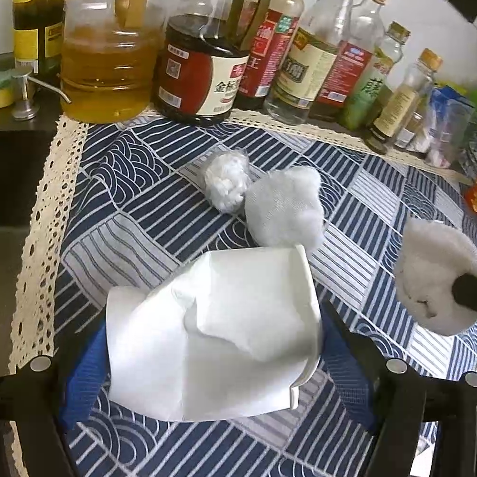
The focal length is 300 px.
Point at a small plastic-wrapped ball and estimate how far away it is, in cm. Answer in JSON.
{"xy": [227, 183], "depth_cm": 24.9}
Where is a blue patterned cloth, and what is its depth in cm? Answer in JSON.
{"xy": [220, 474], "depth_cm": 14.9}
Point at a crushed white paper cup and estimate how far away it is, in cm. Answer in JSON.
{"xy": [220, 336], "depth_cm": 10.4}
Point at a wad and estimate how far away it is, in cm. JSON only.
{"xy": [435, 274], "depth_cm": 14.6}
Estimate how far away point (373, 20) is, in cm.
29.2
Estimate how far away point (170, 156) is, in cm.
30.1
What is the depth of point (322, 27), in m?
0.282
